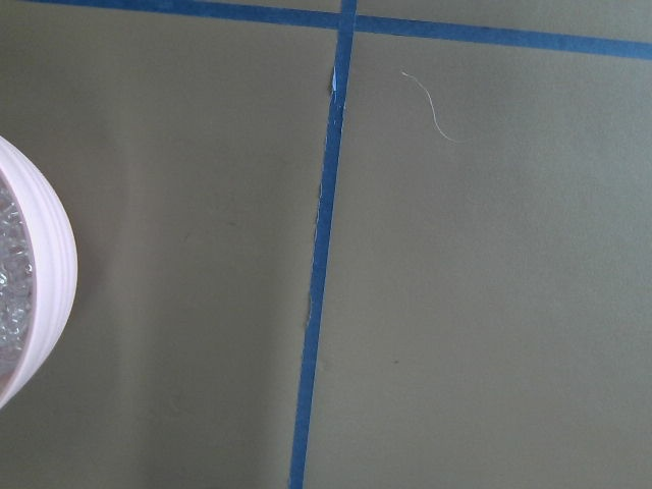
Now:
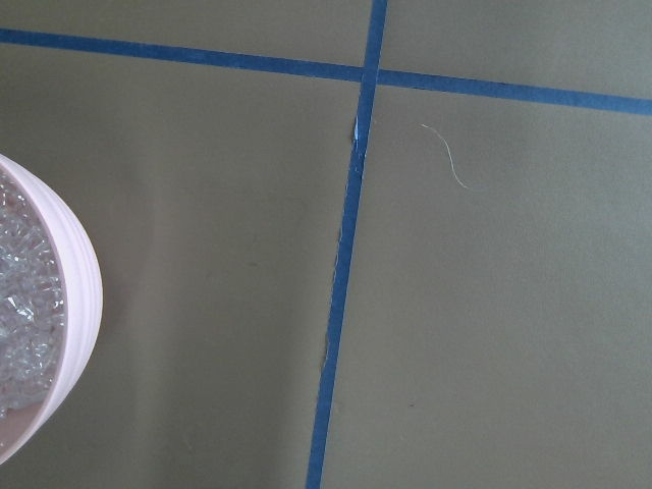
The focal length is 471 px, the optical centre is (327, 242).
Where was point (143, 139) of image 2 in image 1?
[112, 95]
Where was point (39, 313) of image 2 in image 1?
[12, 278]
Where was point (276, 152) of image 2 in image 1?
[252, 106]
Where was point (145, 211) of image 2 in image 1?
[118, 171]
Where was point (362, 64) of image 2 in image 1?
[338, 10]
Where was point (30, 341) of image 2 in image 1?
[5, 307]
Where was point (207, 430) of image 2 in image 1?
[192, 392]
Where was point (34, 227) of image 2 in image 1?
[2, 190]
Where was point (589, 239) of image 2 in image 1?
[574, 189]
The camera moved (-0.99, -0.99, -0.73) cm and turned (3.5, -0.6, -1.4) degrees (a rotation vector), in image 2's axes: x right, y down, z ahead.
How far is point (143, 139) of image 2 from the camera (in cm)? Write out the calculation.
In image 1: (112, 95)
Lens distortion: small
With the camera's turn undone = (112, 95) rotated by (-3.5, 0.6, 1.4) degrees = (125, 122)
Shift in x = 125 - 143 = -18 px
Pixels from centre = 125 - 327 = -202 px
Depth = (focal length * move right - pixels from centre * move ahead) / shift = (471 * (-0.99) - (-202) * (-0.73)) / (-18) = (-466.29 - 147.46) / (-18) = -613.75 / (-18) = 34.1 cm
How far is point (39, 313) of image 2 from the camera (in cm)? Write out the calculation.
In image 1: (12, 278)
Lens distortion: small
With the camera's turn undone = (12, 278) rotated by (-3.5, 0.6, 1.4) degrees = (16, 299)
Shift in x = 16 - 39 = -23 px
Pixels from centre = 16 - 327 = -311 px
Depth = (focal length * move right - pixels from centre * move ahead) / shift = (471 * (-0.99) - (-311) * (-0.73)) / (-23) = (-466.29 - 227.03) / (-23) = -693.32 / (-23) = 30.1 cm
